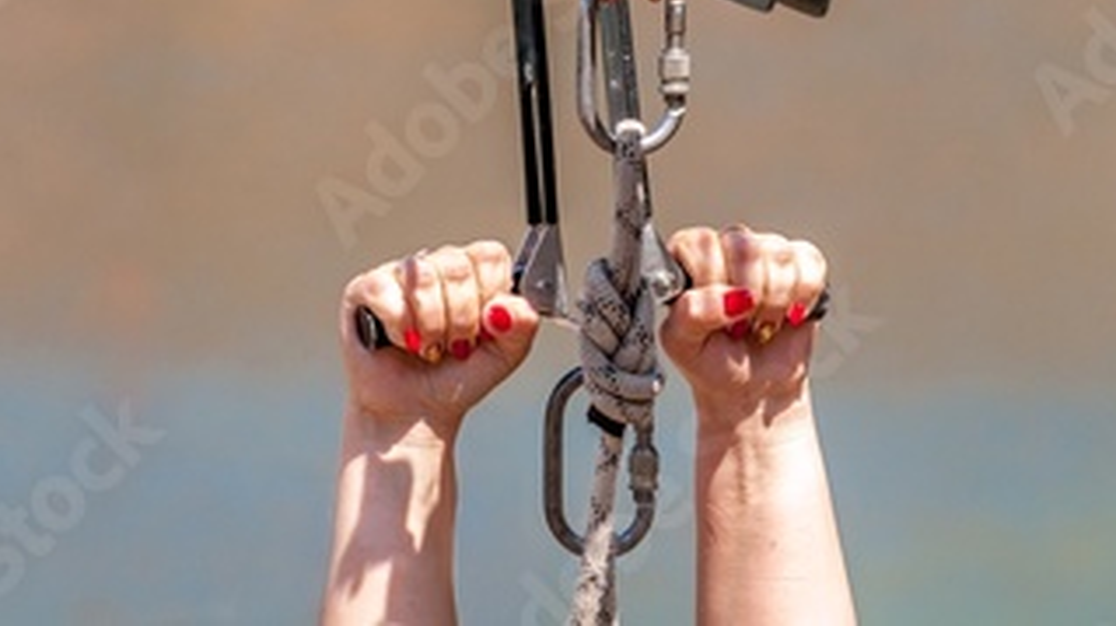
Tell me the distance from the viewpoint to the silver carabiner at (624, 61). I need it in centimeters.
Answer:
227.7
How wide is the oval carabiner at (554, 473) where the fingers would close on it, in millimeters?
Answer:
60
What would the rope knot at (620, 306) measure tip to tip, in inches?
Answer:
5.9
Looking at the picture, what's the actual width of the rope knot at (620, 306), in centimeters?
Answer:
3.6
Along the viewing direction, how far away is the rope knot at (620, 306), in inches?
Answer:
90.5
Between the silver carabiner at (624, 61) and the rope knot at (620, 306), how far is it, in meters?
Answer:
0.120
